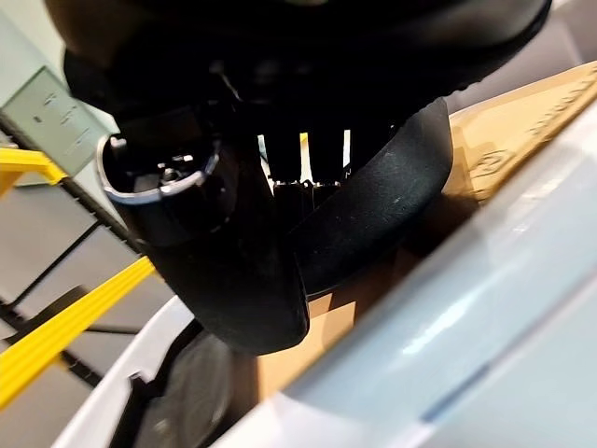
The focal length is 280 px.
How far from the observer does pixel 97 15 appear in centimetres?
4.0

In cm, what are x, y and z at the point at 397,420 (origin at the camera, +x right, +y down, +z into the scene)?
(2.2, 4.0, 6.1)

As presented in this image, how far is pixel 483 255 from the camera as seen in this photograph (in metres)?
0.06

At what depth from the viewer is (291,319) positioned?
80mm

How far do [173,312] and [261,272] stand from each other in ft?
1.36

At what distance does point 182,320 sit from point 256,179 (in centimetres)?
40.9

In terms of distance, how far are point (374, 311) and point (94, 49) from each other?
8.1 centimetres

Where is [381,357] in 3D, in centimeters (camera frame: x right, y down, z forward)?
(1.8, 2.7, 6.1)

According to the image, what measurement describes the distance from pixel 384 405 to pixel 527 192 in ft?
0.19

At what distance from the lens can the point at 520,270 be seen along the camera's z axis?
0.05 metres

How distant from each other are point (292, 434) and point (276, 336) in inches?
0.93

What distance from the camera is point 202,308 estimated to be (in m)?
0.07

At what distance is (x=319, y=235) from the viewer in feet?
0.30

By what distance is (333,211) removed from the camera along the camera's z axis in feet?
0.30

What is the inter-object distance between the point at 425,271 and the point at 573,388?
1.40 inches

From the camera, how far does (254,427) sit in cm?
6.2

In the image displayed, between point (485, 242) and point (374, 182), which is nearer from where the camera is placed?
point (485, 242)

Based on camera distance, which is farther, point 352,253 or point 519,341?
point 352,253

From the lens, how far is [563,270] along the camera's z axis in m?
0.05

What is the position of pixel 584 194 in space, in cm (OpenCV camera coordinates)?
(5.7, -0.8, 5.4)

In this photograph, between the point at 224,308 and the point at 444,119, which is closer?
the point at 224,308
